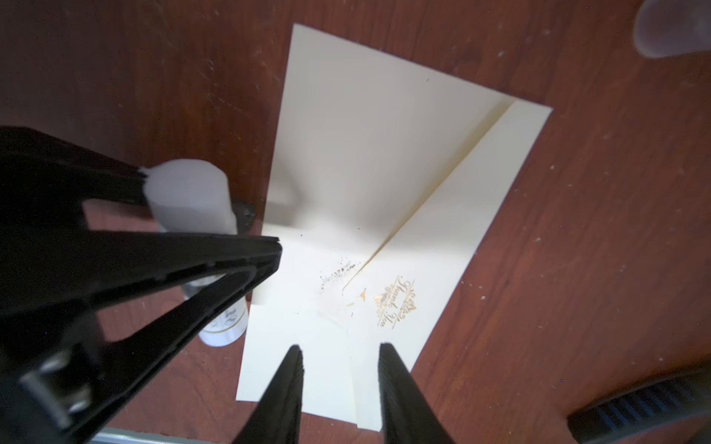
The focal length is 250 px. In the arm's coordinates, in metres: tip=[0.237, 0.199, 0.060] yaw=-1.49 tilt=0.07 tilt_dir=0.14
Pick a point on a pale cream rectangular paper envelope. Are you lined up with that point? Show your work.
Pale cream rectangular paper envelope: pixel (384, 153)
Going straight down, the gripper lands at: (338, 275)
Offset right in the image ≈ 0.021 m
Offset up in the image ≈ 0.064 m
Image right, in the arm's axes = (cos(yaw), sin(yaw)) = (cos(-1.49), sin(-1.49)) = (0.081, -0.997)
Image up, in the arm's axes = (-sin(yaw), cos(yaw)) = (0.997, 0.081)
Move = offset right × image right + offset up × image up = 0.021 × (0.081, -0.997) + 0.064 × (0.997, 0.081) = (0.066, -0.016) m
New position = tip + move = (0.237, 0.199) + (0.066, -0.016) = (0.303, 0.183) m
Distance to move = √(0.066² + (-0.016)²) = 0.068 m
Lined up (within 0.02 m)? 0.068 ≥ 0.02, so no
